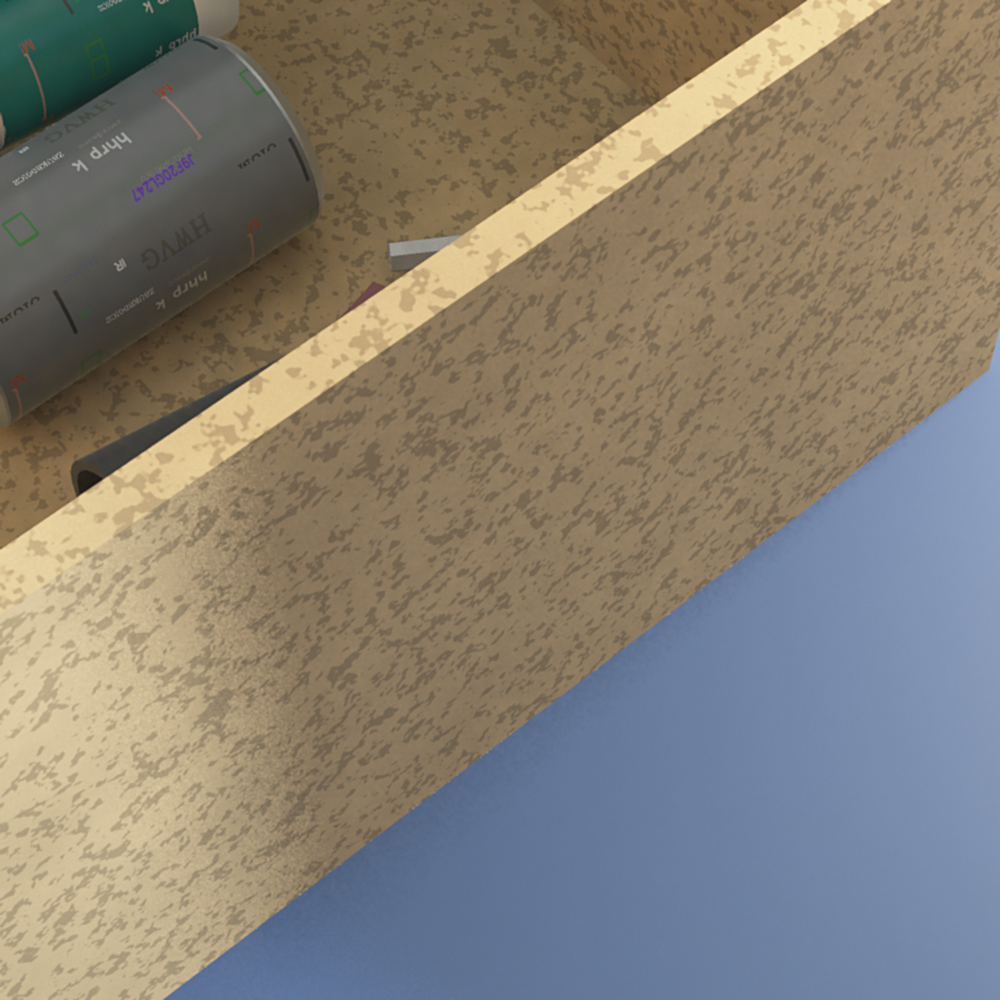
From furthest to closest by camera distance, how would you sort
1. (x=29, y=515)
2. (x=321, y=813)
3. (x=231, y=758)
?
(x=29, y=515) → (x=321, y=813) → (x=231, y=758)

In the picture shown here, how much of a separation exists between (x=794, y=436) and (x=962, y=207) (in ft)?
0.258

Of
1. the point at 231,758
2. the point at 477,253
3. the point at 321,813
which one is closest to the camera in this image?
the point at 477,253

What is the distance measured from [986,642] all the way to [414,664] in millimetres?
183

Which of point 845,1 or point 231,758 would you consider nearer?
point 845,1

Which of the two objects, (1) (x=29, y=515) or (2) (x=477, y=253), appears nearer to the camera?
(2) (x=477, y=253)

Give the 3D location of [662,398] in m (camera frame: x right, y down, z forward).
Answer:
(0.040, -0.025, 0.673)

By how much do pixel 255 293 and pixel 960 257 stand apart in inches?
8.68

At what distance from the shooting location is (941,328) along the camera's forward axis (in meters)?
0.769

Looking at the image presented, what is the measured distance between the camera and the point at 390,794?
73.0 centimetres

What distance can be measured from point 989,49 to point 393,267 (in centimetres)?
23.2

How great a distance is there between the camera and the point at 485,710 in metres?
0.735

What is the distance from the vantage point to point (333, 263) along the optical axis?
840mm

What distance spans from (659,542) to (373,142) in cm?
19.7

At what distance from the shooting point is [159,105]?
78.9 centimetres

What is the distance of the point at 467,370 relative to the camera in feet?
1.944

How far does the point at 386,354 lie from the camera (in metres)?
0.563

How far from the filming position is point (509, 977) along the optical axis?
723mm

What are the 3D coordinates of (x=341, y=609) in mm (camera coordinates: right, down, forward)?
(-37, 25, 632)

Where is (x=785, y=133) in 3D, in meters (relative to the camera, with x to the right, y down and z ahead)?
(0.065, -0.083, 0.618)

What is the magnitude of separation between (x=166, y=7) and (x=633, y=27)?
0.145 meters

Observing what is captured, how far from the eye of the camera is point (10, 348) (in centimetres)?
76.6

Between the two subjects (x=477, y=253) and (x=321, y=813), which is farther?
(x=321, y=813)
